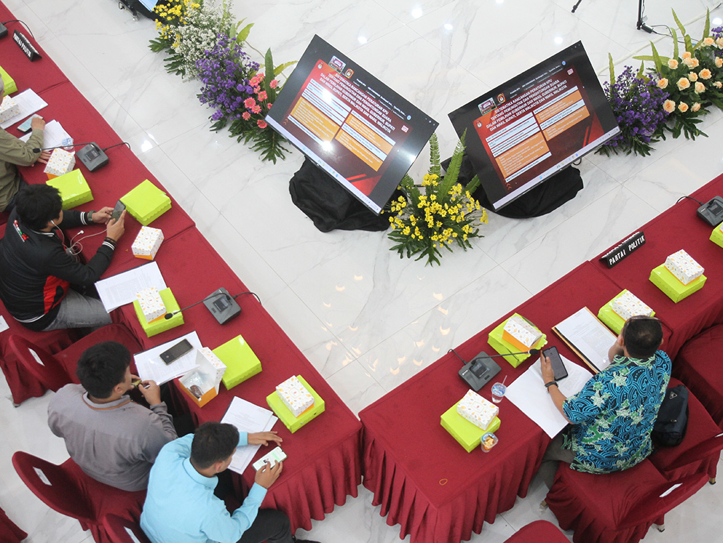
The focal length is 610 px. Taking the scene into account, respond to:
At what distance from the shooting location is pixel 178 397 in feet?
11.3

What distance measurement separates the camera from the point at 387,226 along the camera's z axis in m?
4.72

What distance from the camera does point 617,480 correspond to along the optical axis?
3.10 metres

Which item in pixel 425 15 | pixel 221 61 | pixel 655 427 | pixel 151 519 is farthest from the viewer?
pixel 425 15

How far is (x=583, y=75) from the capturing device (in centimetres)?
421

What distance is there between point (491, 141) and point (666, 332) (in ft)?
5.28

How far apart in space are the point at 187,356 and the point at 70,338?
43.1 inches

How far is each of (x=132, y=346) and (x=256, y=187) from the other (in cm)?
178

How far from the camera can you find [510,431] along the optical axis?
3.03 metres

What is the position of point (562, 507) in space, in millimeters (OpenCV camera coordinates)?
(1079, 1266, 3283)

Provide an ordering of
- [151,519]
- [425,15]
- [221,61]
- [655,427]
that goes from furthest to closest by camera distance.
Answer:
[425,15] > [221,61] > [655,427] > [151,519]

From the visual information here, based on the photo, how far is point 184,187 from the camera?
198 inches

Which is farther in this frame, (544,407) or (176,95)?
(176,95)

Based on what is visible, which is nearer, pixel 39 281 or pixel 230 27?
pixel 39 281

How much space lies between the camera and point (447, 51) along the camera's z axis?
5876mm

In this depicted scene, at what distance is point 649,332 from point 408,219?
7.34 ft

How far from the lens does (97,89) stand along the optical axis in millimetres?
5669

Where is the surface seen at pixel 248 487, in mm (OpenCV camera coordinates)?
(-555, 1062, 3029)

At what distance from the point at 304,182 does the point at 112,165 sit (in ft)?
4.47

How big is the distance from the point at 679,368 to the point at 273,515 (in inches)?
98.0

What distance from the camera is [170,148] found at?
17.2 ft

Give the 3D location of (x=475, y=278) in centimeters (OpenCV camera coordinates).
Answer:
(84, 5, 449)

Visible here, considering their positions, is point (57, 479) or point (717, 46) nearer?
point (57, 479)
